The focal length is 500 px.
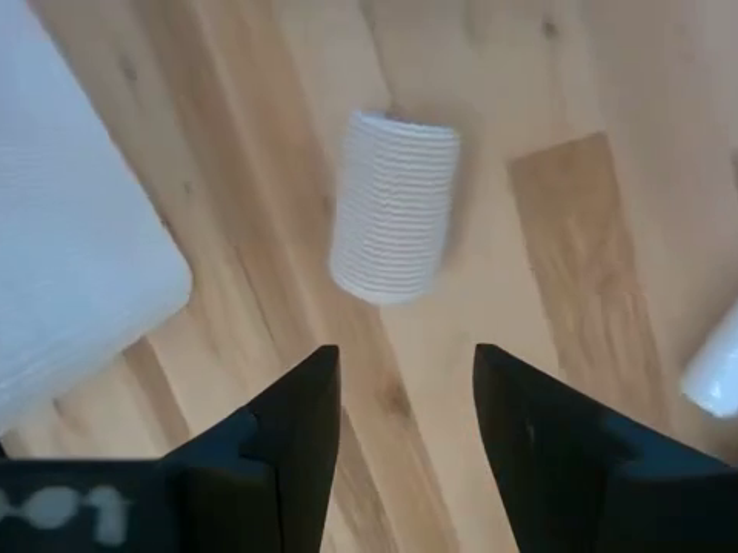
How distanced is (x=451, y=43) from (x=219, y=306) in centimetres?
20.5

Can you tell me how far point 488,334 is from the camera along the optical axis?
0.887ft

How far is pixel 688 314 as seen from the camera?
0.24 metres

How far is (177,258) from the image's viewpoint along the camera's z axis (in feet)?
1.02

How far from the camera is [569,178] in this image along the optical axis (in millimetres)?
234

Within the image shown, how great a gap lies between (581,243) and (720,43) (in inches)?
3.79

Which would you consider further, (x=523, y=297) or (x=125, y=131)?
(x=125, y=131)

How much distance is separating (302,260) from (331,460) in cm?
20.6

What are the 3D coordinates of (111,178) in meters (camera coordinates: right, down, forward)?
(-0.153, -0.058, 0.293)

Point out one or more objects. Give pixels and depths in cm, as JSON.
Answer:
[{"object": "beige ribbed roll", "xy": [394, 206], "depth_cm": 21.5}]

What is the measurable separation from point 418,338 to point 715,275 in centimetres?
14.7

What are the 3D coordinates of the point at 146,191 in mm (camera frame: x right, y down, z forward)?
(-139, -53, 310)

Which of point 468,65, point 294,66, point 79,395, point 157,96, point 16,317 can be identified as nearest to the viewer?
point 16,317

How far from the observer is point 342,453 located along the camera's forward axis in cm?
32.7

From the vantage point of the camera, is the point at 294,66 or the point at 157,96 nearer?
the point at 294,66

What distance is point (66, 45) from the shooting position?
294 millimetres

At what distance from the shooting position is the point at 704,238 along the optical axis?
0.22m

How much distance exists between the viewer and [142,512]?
3.5 cm
